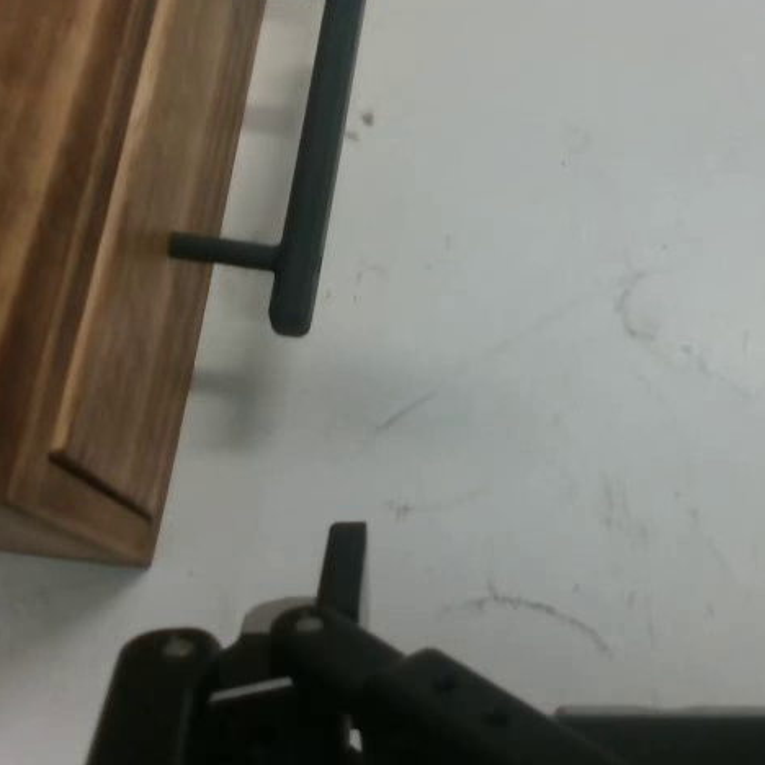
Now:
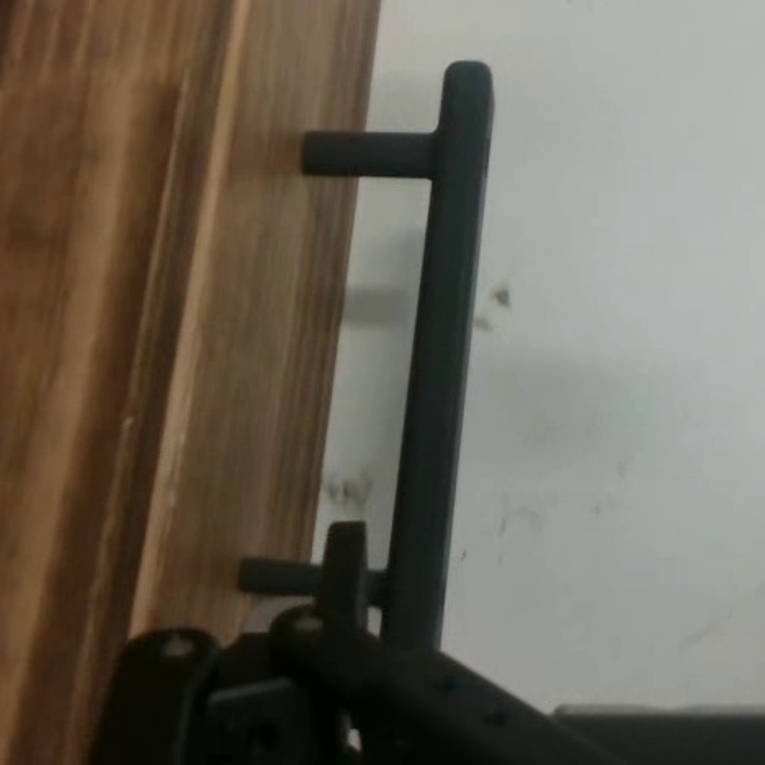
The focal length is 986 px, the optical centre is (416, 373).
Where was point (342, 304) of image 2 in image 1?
[243, 115]
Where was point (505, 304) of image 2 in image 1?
[370, 125]
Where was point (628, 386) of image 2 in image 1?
[458, 186]
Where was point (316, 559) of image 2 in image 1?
[212, 297]
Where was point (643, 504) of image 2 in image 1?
[463, 266]
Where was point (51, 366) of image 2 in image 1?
[65, 24]
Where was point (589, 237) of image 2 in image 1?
[435, 82]
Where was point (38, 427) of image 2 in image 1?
[54, 61]
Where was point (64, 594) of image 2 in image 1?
[69, 165]
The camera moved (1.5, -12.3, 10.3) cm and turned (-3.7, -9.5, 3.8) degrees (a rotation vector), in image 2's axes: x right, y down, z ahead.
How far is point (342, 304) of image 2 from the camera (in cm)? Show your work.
In image 1: (243, 115)
Lens distortion: small
With the camera's turn undone = (243, 115) rotated by (3.7, 9.5, -3.8) degrees = (388, 57)
Disparity in y = 57 - 304 = -247 px
Pixels from centre = 57 - 373 = -316 px
Depth = (focal length · move down - pixels from centre · move ahead) / disparity = (986 · (-12.3) - (-316) · 10.3) / (-247) = (-12127.8 - (-3254.8)) / (-247) = -8873 / (-247) = 35.9 cm
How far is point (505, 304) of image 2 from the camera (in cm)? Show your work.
In image 1: (370, 125)
Lens distortion: small
With the camera's turn undone = (370, 125) rotated by (3.7, 9.5, -3.8) degrees = (516, 53)
Disparity in y = 53 - 304 = -251 px
Pixels from centre = 53 - 373 = -320 px
Depth = (focal length · move down - pixels from centre · move ahead) / disparity = (986 · (-12.3) - (-320) · 10.3) / (-251) = (-12127.8 - (-3296)) / (-251) = -8831.8 / (-251) = 35.2 cm
